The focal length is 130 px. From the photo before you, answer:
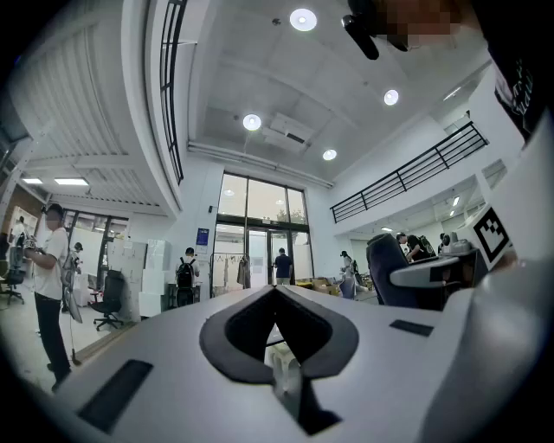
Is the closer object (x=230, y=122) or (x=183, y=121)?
(x=183, y=121)

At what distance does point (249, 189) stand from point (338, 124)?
156.31 inches

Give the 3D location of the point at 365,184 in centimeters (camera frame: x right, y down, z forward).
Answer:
(351.7, -144.7, 429.1)

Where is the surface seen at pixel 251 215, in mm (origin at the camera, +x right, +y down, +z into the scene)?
(-699, -214, 4125)

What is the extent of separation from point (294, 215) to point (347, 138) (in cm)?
374.4

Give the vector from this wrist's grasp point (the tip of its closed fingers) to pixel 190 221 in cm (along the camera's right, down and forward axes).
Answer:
(-211.9, -7.0, 292.7)

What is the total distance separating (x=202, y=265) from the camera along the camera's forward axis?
2.843 meters

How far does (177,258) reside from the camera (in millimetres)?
2620

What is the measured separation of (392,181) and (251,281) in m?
5.552

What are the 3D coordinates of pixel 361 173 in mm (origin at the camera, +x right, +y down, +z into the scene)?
(3548, -1987, 4526)

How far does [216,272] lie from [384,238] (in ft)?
11.748

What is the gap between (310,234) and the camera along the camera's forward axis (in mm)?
4843

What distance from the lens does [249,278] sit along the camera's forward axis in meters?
3.051

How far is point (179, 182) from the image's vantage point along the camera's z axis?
310.5cm

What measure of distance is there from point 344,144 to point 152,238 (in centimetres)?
703.8

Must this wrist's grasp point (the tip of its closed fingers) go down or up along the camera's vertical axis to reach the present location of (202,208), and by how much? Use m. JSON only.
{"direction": "up", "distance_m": 0.448}

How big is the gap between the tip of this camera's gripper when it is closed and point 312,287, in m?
4.443

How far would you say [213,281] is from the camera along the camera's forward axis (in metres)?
3.004

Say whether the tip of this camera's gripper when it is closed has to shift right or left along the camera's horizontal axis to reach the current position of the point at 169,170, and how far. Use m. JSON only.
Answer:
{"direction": "left", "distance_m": 1.749}

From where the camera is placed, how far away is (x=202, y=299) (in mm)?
2567

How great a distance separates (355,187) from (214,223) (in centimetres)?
525.4

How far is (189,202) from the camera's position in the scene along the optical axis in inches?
124.63

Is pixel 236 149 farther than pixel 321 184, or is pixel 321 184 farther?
pixel 321 184

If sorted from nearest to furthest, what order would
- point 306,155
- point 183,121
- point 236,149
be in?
point 183,121, point 236,149, point 306,155

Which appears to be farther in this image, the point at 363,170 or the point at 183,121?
the point at 363,170

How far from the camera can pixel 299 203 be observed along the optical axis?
522.5 cm

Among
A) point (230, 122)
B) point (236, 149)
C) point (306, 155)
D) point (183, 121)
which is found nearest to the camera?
point (183, 121)
